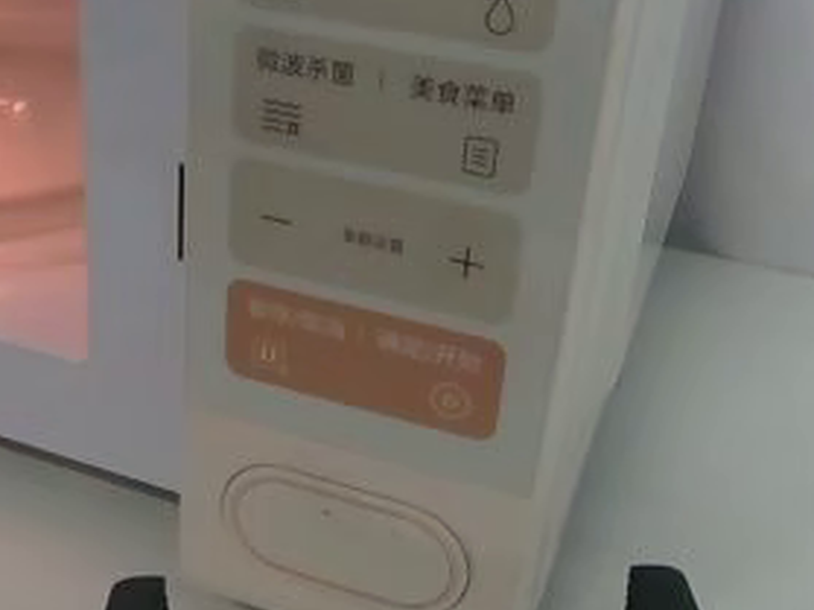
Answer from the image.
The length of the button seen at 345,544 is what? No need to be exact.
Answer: 6 cm
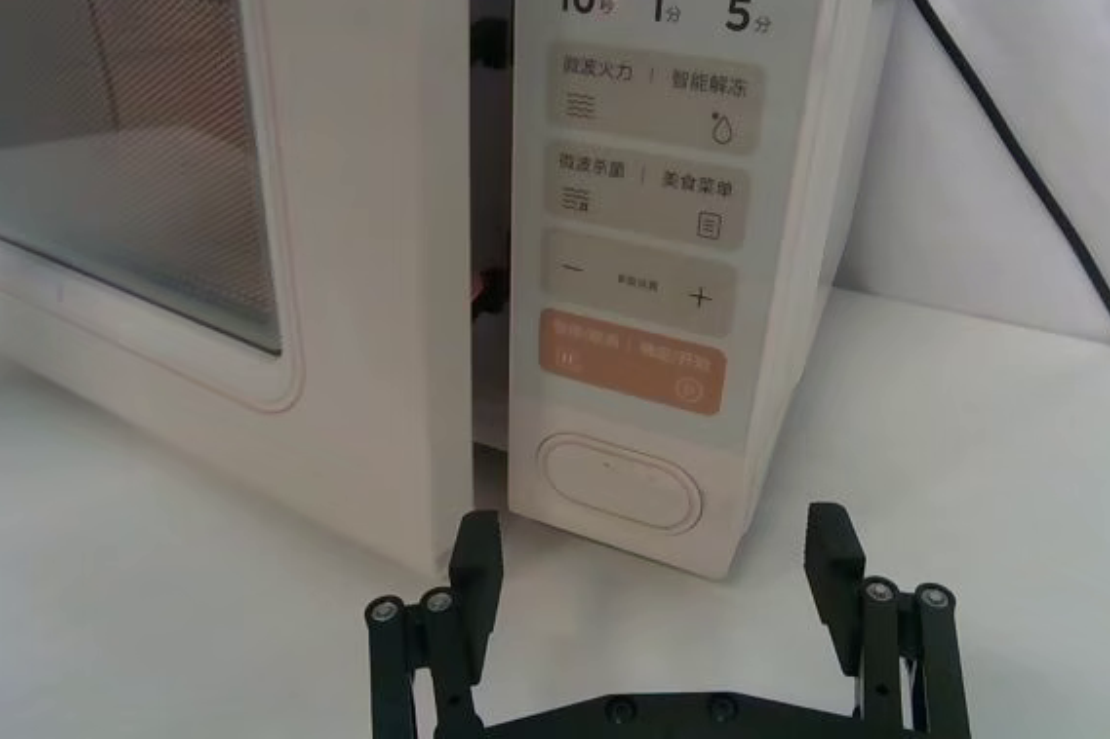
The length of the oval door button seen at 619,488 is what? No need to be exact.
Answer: 6 cm
